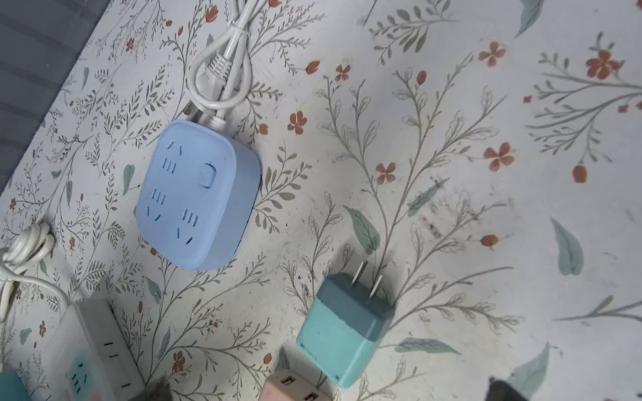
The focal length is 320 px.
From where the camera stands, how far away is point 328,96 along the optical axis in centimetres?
22.6

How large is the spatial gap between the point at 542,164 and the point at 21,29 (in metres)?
0.574

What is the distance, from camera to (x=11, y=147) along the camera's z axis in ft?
1.635

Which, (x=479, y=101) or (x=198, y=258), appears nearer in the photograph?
(x=479, y=101)

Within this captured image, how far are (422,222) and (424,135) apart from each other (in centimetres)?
4.9

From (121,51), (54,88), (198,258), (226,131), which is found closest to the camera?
(198,258)

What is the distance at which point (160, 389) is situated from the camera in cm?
8.5

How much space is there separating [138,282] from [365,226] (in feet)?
0.768

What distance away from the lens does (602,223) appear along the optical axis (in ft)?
0.464

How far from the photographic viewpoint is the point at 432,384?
0.543 feet

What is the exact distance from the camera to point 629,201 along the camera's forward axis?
0.453 ft

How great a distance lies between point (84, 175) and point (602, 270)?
470 mm

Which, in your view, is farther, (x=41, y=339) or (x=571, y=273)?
(x=41, y=339)

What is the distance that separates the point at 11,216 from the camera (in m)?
0.462

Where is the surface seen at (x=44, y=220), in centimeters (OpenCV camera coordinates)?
(-35.0, 2.5, 41.0)

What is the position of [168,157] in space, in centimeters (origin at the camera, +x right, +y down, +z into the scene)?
(-12.0, -3.1, 25.6)

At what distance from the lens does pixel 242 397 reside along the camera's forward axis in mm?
226

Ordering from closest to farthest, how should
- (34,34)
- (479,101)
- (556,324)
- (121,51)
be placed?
(556,324) → (479,101) → (121,51) → (34,34)

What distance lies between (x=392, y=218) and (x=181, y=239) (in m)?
0.154

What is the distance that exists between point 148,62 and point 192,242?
0.709 feet

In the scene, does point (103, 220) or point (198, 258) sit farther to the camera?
point (103, 220)

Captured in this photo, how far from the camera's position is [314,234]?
216 mm

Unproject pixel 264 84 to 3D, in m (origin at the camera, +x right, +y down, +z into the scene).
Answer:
(-0.045, -0.086, 0.258)
